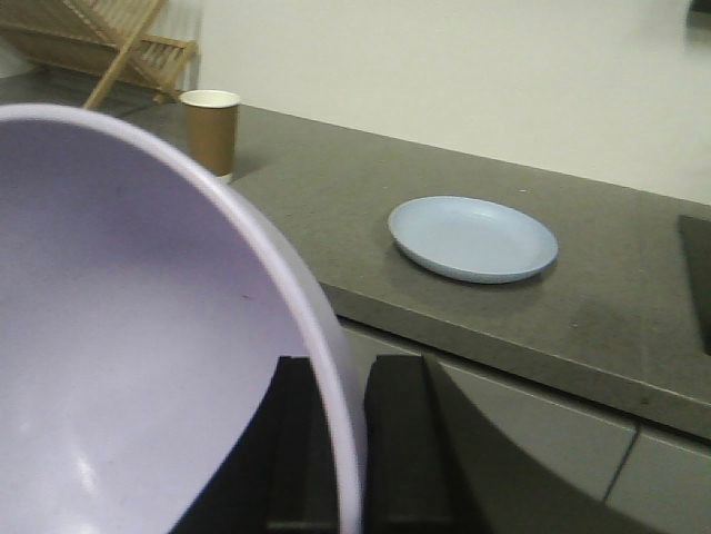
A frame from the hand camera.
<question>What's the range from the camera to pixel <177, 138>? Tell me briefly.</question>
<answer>The z-distance from the camera to pixel <177, 138> is 1.06 m.</answer>
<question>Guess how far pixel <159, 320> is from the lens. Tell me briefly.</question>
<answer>Pixel <159, 320> has a depth from the camera of 0.15 m.</answer>
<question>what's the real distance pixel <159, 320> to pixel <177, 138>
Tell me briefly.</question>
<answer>The segment joining pixel <159, 320> and pixel <177, 138> has a length of 0.98 m.</answer>
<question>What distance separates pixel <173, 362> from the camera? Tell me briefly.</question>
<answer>Along the camera's viewing axis, pixel <173, 362> is 0.15 m out.</answer>
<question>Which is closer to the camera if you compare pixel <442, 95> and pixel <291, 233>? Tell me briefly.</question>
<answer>Between pixel <291, 233> and pixel <442, 95>, the nearer to the camera turns out to be pixel <291, 233>.</answer>
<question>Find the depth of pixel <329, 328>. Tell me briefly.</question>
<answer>Pixel <329, 328> lies at roughly 0.09 m from the camera.</answer>
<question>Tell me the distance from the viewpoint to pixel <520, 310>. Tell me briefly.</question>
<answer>Along the camera's viewing axis, pixel <520, 310> is 0.64 m out.</answer>
